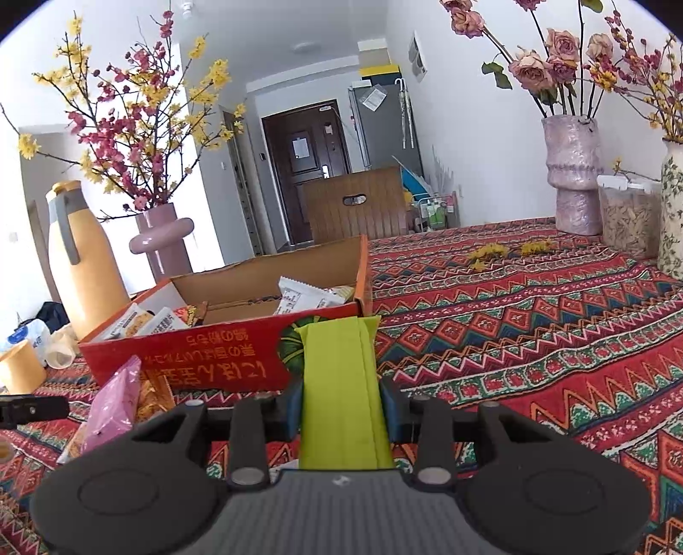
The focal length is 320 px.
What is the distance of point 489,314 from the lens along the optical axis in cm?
29.7

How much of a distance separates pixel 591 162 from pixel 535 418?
536 mm

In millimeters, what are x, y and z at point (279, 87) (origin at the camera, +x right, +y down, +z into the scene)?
(-915, -3215, 3745)

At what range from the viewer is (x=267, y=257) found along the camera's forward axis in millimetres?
440

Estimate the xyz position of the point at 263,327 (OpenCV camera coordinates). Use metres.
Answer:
(-0.058, 0.014, 0.228)

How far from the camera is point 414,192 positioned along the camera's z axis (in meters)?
2.198

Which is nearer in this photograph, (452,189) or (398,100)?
(452,189)

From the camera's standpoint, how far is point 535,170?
2.721ft

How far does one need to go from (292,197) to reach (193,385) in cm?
472.9

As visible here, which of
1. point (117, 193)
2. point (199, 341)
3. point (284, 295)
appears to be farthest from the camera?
point (117, 193)

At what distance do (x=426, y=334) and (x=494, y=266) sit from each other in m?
0.198

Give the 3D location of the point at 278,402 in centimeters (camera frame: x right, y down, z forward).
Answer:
(-2.1, 3.1, 10.0)

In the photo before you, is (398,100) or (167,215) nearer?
(167,215)

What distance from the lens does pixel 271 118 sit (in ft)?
13.318

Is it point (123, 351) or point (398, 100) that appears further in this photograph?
point (398, 100)

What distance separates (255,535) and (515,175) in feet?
4.176

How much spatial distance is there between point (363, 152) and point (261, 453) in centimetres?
315.7

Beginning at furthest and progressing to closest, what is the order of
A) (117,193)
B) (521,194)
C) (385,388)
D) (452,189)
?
(452,189)
(521,194)
(117,193)
(385,388)

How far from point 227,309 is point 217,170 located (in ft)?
9.774

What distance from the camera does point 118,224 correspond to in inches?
98.32

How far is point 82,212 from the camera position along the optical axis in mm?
411

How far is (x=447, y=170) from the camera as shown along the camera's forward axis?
1946 millimetres

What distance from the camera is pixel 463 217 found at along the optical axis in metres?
1.808
